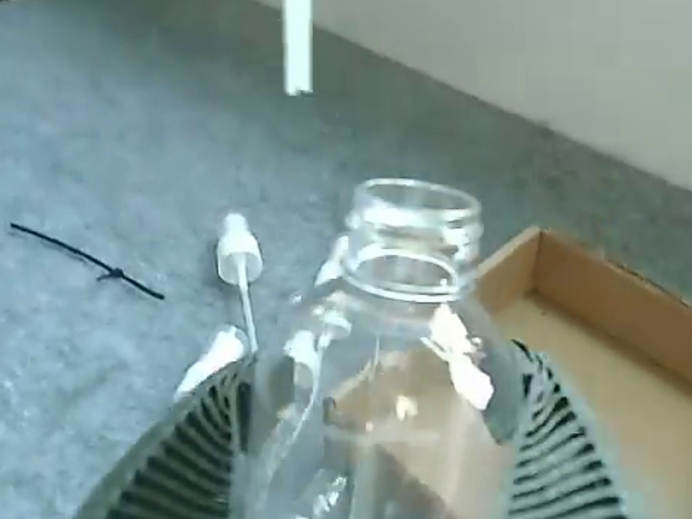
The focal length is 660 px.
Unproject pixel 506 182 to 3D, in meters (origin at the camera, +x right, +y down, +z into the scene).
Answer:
(0.108, -0.052, 0.440)

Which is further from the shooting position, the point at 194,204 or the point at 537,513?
the point at 194,204

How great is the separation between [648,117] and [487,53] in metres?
0.132

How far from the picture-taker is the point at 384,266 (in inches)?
3.93

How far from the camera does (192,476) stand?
0.093 metres

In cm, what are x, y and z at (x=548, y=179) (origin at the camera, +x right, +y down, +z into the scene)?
(13.8, -5.5, 44.4)

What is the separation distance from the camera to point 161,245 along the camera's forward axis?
14.96 inches

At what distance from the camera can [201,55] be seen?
1.816 ft

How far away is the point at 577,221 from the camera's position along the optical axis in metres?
0.410

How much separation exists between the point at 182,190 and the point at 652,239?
0.959 ft

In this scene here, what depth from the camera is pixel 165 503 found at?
0.289 ft

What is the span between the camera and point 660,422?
11.81 inches

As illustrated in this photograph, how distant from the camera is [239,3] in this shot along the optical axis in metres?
0.638

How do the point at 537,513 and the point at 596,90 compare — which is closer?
the point at 537,513

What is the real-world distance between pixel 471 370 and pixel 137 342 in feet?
0.844

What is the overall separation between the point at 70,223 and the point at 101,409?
0.443 ft
